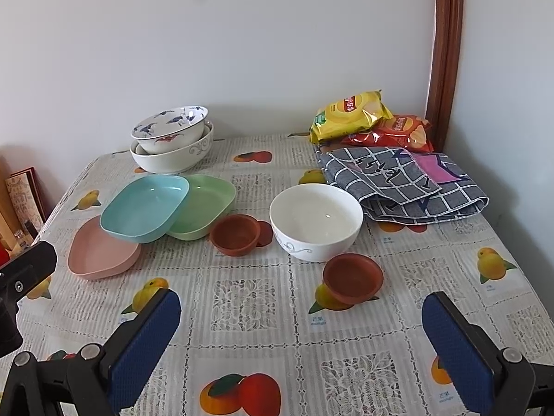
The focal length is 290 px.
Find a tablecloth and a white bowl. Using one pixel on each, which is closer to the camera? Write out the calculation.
Tablecloth: at (287, 363), depth ≈ 26.8 cm
White bowl: at (316, 220), depth ≈ 41.1 cm
Compare the depths: 26.8 < 41.1
Closer to the camera: tablecloth
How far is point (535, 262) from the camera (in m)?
0.424
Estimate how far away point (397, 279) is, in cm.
35.1
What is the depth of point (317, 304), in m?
0.327
